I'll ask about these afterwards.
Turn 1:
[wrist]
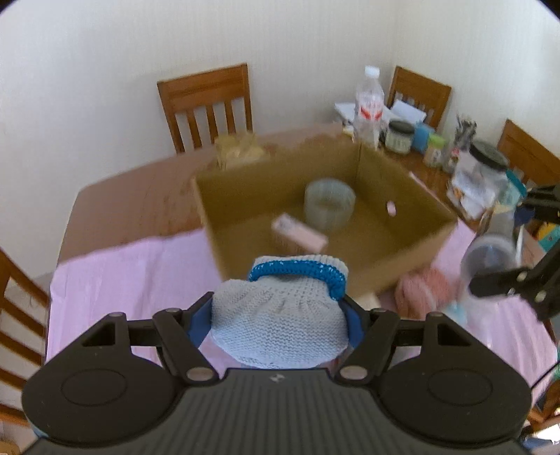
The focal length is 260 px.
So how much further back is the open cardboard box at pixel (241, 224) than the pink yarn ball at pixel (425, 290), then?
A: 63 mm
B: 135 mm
B

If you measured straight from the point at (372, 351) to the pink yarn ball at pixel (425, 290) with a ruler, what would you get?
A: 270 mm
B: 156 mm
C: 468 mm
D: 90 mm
A

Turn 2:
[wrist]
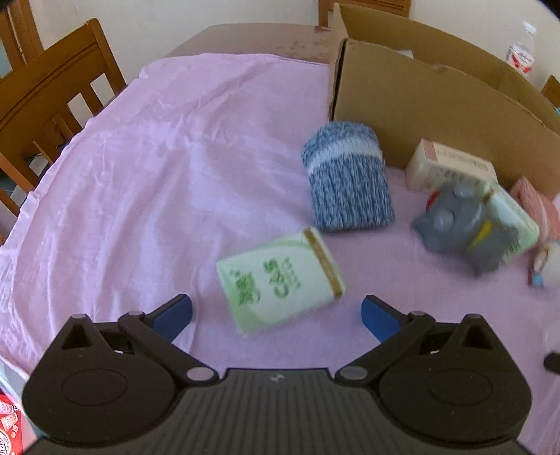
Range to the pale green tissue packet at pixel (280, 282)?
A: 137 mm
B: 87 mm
A

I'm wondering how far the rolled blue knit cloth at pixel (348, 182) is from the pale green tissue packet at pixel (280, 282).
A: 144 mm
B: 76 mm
B

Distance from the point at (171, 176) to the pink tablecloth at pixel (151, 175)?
21 mm

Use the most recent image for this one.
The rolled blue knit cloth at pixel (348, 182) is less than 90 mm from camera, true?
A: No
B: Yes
A

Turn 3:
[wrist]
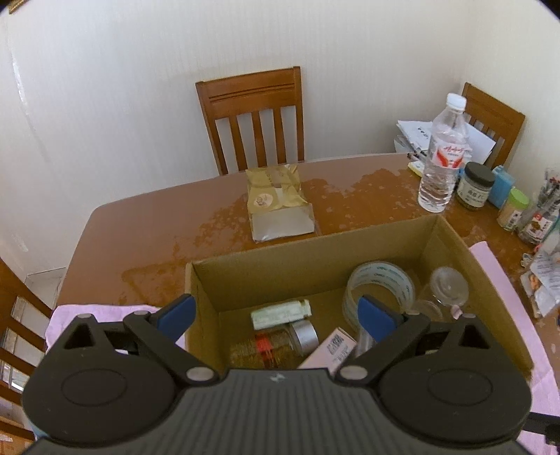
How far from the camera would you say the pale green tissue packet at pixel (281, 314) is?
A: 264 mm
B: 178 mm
A

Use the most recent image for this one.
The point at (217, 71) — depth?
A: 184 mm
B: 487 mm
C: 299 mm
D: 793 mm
D

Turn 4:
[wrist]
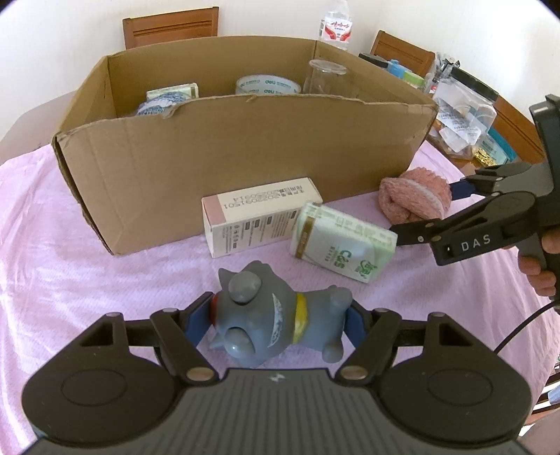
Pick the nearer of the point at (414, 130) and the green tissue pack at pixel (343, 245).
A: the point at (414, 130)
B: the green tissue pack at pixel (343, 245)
B

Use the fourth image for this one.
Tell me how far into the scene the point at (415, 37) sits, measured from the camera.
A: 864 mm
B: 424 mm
A

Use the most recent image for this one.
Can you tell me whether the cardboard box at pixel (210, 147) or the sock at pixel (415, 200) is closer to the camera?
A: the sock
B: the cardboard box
B

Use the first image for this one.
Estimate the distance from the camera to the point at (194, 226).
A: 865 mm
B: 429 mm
B

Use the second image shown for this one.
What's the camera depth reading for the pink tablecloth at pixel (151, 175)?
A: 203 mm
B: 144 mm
A

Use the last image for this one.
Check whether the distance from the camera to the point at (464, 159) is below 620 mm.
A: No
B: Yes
B

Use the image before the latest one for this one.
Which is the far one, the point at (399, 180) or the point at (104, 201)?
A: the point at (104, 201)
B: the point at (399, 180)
A

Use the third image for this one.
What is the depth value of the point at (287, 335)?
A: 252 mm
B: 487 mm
A

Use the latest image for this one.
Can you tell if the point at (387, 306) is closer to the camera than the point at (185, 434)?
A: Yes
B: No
B

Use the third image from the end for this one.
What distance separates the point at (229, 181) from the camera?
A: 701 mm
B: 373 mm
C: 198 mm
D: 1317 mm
C

